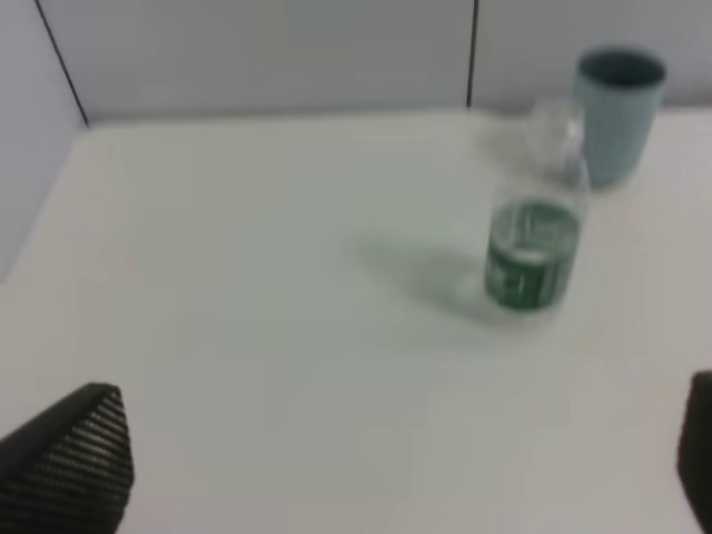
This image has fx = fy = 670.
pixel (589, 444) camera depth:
37.6 centimetres
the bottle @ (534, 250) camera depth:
40.5 centimetres
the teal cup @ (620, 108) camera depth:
52.8 centimetres
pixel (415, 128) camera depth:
66.0 centimetres
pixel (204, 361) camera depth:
43.9 centimetres
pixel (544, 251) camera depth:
40.4 centimetres
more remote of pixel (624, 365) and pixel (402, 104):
Pixel (402, 104)
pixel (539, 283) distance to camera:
41.8 centimetres
